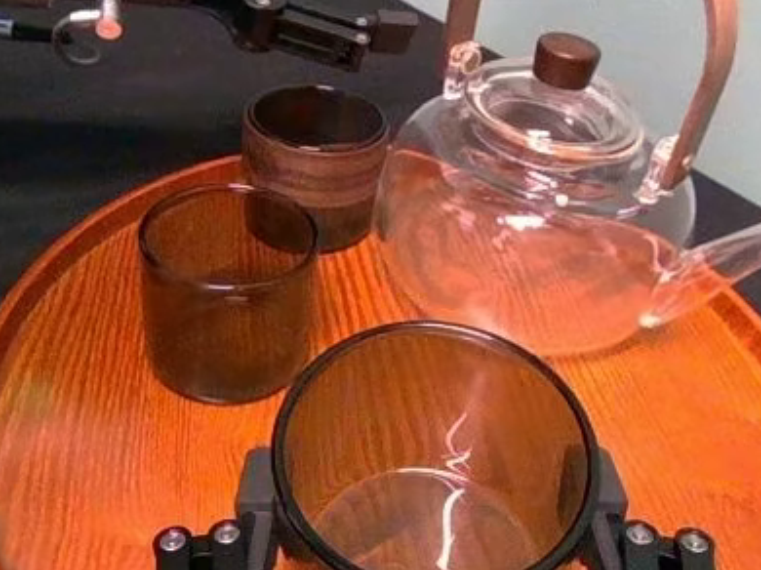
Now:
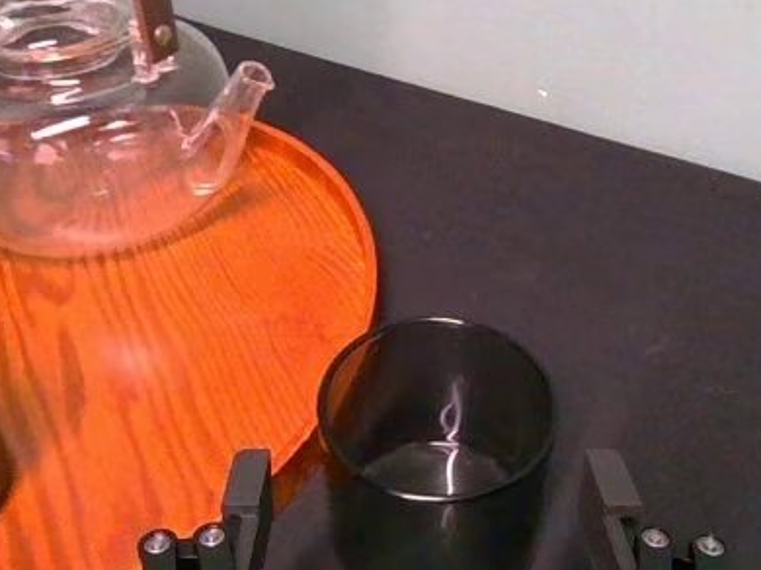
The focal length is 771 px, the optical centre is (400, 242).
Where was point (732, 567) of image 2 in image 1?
out of view
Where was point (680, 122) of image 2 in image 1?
out of view
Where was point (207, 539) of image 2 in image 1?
on the gripper
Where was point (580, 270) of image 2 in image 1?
out of view
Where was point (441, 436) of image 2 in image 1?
out of view
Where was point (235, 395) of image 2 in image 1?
out of view
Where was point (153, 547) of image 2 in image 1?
on the gripper
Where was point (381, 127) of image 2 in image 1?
out of view
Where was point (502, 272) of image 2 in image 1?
out of view
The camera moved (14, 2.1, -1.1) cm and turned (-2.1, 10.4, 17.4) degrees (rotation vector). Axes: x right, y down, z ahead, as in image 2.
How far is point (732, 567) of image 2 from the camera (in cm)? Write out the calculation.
Same point in image 1: out of view, so can't triangulate
Depth: about 23.1 cm
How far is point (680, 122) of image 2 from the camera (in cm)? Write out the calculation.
Same point in image 1: out of view, so can't triangulate
Depth: about 43.0 cm
